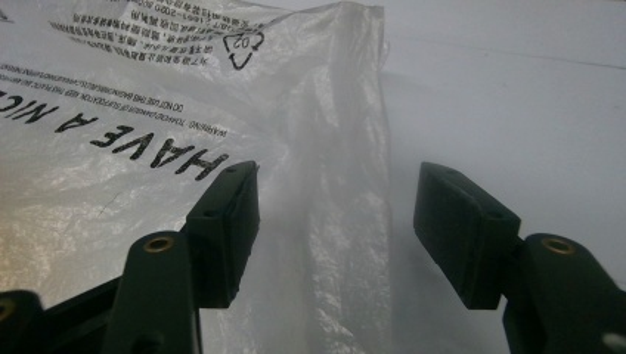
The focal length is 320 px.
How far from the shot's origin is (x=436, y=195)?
0.281 ft

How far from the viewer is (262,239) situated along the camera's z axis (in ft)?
0.295

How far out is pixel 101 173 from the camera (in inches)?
3.99

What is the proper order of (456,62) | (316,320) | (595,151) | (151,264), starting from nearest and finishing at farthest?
1. (151,264)
2. (316,320)
3. (595,151)
4. (456,62)

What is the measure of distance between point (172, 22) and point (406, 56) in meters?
0.110

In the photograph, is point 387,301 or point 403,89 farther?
point 403,89

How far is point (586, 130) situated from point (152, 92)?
171mm

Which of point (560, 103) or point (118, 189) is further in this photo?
point (560, 103)

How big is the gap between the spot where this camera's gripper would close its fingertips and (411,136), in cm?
4.3

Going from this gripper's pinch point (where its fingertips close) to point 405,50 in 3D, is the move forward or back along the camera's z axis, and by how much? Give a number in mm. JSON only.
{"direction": "forward", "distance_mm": 43}

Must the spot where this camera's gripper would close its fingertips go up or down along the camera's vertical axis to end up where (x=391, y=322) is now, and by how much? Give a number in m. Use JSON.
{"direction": "down", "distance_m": 0.038}

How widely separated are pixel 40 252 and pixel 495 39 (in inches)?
7.80

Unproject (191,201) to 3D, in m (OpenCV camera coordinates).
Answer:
(-0.036, 0.007, 0.095)

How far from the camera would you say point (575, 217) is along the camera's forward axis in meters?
0.107

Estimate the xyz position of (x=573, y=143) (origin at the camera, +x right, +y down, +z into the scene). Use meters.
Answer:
(0.100, -0.013, 0.121)

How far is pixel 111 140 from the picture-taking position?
12.5 centimetres

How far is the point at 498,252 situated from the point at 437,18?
0.140 meters

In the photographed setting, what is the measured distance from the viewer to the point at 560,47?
0.147 meters

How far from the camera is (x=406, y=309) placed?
0.326ft

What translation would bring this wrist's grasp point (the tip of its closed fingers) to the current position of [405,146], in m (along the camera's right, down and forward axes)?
(0.028, -0.019, 0.016)

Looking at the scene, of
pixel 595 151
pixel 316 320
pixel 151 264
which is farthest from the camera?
pixel 595 151

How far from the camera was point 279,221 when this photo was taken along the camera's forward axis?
0.301 ft

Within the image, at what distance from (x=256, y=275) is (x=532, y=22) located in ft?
0.576

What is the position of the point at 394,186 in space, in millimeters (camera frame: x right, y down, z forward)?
(31, 4, 121)

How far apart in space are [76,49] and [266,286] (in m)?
0.161

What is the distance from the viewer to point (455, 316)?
0.097 metres

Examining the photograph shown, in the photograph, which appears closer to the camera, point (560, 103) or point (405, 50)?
point (560, 103)
